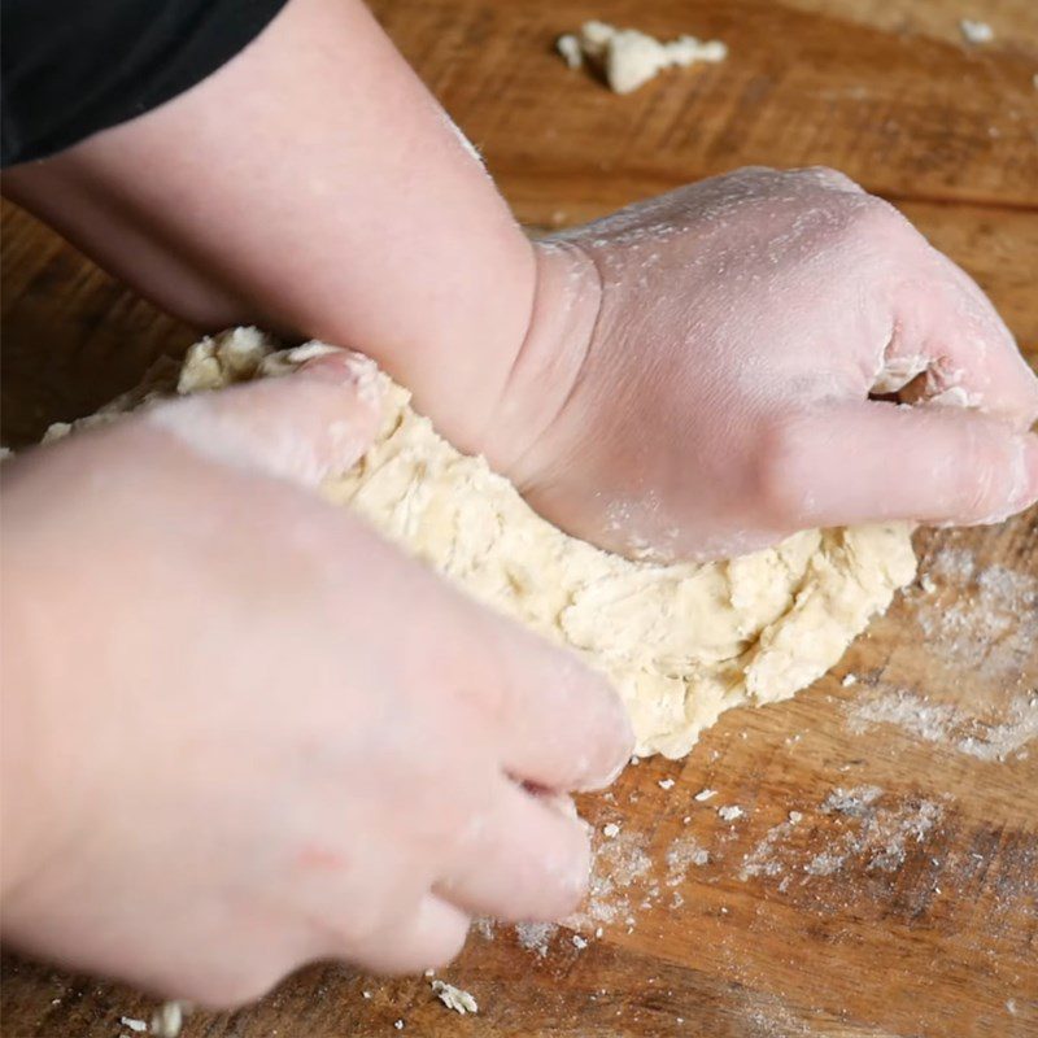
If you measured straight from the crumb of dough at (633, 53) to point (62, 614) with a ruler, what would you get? 32.1 centimetres.
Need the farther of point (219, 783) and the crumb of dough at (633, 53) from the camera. The crumb of dough at (633, 53).
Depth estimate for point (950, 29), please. 65.6 centimetres.
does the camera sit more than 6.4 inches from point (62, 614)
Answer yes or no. Yes.
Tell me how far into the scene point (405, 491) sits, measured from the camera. 46.9 centimetres.
